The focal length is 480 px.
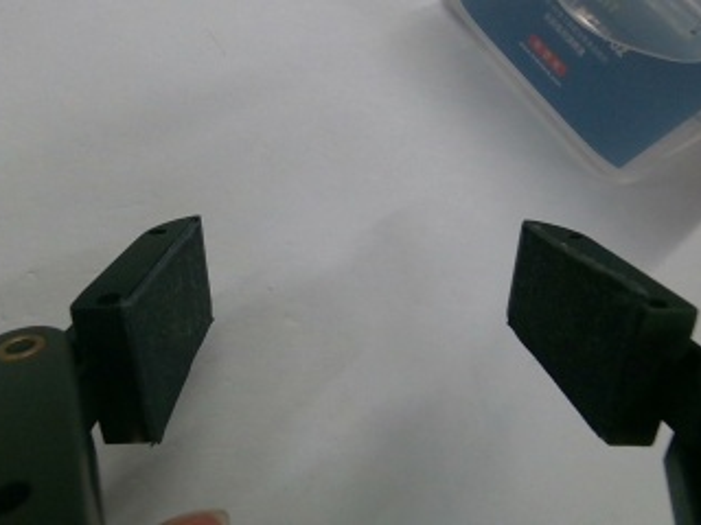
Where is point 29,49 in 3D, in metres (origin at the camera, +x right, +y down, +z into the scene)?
(-0.096, -0.064, 0.137)

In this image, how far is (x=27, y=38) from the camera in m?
0.138

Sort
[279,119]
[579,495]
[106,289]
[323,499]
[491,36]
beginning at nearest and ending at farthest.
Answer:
[106,289]
[323,499]
[579,495]
[279,119]
[491,36]

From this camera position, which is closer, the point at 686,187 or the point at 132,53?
the point at 132,53

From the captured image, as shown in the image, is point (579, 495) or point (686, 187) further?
point (686, 187)

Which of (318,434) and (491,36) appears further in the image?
(491,36)

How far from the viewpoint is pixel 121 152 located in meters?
0.133

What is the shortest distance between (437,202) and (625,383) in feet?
0.314

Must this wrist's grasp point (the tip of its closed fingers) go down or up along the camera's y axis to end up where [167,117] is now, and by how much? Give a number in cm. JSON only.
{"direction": "up", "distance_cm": 4.0}

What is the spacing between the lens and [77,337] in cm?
6.7

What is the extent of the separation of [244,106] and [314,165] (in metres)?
0.030

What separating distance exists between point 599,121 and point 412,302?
0.104 meters

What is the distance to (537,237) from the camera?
0.099 meters

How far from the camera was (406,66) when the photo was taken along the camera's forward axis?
18.5 centimetres

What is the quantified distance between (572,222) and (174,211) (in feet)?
0.452

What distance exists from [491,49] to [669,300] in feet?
0.514

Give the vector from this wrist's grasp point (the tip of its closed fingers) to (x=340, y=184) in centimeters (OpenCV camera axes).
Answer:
(-0.3, -2.0, 4.4)

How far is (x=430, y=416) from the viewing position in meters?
0.127

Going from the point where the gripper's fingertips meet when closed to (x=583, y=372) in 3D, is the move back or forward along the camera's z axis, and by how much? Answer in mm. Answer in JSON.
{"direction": "back", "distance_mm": 23}

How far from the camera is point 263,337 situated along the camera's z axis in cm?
12.3

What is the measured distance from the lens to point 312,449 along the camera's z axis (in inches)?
4.49

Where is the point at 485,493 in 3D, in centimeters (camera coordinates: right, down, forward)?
(3.4, 5.9, 12.2)

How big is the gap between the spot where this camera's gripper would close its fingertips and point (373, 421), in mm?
47

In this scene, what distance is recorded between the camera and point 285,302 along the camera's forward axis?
0.422 feet

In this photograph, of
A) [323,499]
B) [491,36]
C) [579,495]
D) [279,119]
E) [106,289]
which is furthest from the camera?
[491,36]

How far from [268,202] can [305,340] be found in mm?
43

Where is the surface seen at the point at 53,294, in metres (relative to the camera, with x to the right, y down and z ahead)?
(-0.072, 0.008, 0.111)
